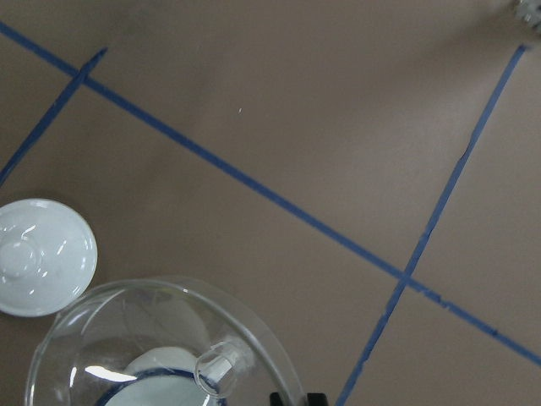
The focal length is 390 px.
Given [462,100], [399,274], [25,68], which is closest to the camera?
[25,68]

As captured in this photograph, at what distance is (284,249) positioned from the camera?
0.421 m

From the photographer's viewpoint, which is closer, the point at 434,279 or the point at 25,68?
the point at 25,68

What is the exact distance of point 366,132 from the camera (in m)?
0.453

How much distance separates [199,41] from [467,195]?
0.356 m

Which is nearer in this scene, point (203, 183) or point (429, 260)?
point (203, 183)

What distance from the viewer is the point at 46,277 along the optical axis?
368mm

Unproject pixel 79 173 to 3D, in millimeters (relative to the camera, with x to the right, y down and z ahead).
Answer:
(-187, -31, 386)

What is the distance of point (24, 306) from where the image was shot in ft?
1.192

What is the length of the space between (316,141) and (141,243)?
215 millimetres

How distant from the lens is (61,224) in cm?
37.4

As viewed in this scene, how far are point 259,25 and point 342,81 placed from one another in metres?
0.113

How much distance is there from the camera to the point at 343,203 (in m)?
0.439

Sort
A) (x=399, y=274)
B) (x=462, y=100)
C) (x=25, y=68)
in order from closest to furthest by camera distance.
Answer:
1. (x=25, y=68)
2. (x=399, y=274)
3. (x=462, y=100)

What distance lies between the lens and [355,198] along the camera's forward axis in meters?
0.443

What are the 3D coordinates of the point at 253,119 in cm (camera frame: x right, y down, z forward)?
(-1.9, -9.3, 42.6)

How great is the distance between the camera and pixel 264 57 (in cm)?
43.5

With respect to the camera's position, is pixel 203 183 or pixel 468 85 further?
pixel 468 85

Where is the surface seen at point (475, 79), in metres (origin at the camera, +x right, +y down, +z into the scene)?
(0.256, -0.157, 0.492)

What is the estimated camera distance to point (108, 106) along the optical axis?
1.300ft

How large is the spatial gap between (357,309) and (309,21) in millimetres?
329

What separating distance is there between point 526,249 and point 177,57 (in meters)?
0.470

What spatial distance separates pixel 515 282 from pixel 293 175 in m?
0.304
